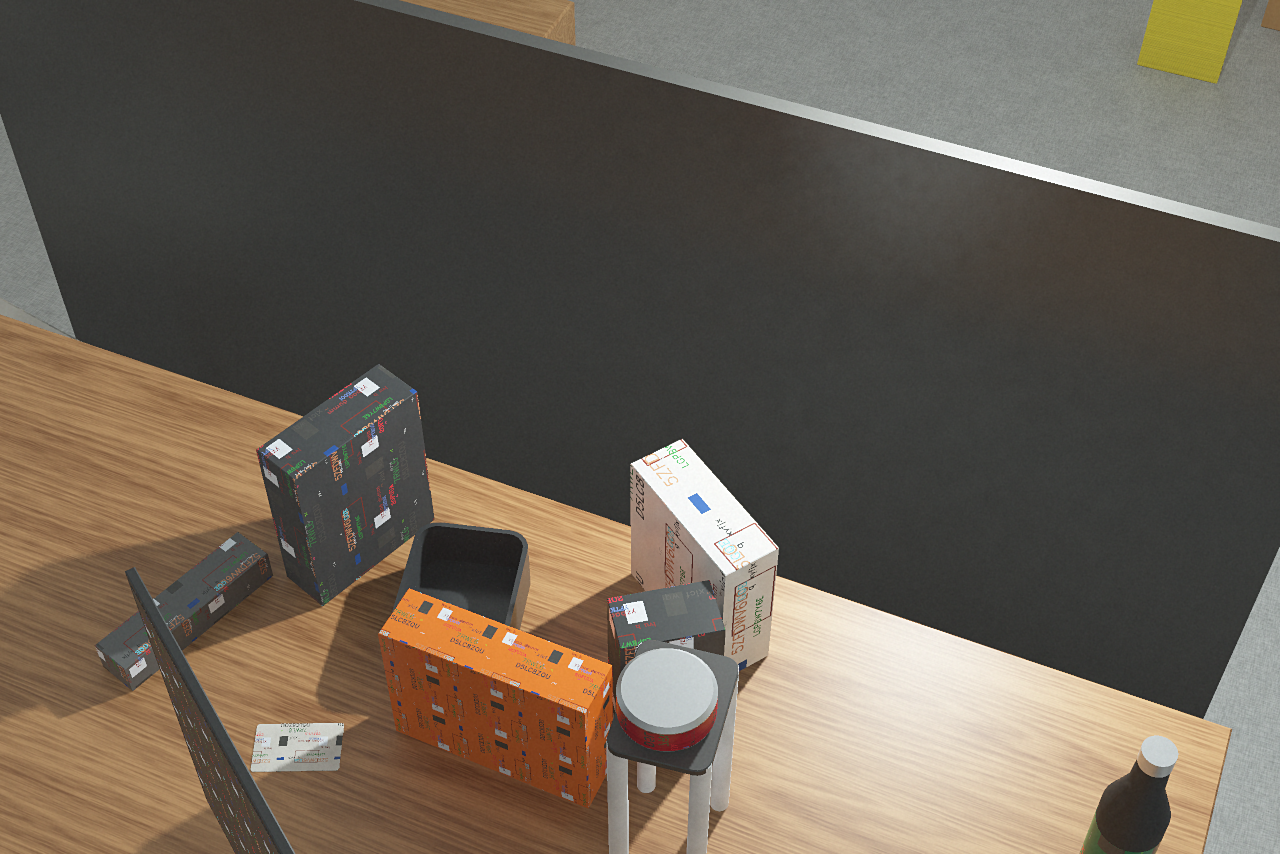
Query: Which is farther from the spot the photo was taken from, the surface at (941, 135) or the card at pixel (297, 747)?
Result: It's the surface at (941, 135).
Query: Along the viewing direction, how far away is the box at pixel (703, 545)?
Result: The depth is 1.65 meters.
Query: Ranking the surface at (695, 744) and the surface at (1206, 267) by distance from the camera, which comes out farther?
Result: Farther: the surface at (1206, 267)
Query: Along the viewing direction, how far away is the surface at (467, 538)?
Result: Maybe 1.82 meters.
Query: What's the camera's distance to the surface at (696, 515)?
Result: Somewhere near 1.67 meters.
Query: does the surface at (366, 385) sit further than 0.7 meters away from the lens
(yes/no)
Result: Yes
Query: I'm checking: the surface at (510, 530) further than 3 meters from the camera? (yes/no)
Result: No
